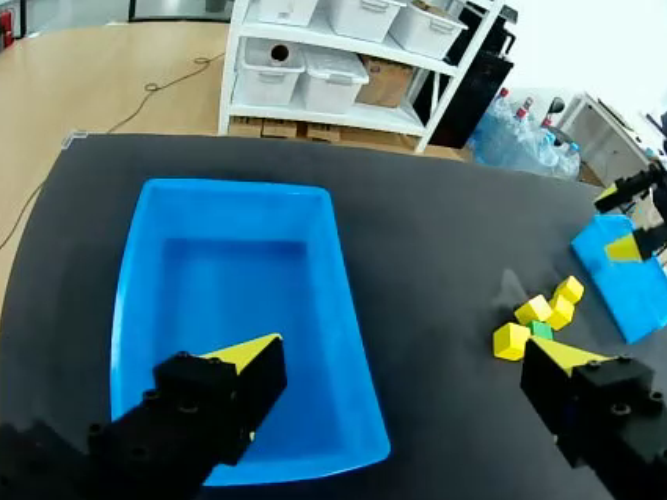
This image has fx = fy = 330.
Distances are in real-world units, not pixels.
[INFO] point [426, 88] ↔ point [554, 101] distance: 0.920m
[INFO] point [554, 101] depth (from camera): 1.676m
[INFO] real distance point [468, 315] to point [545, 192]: 0.400m
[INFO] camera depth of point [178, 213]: 0.283m
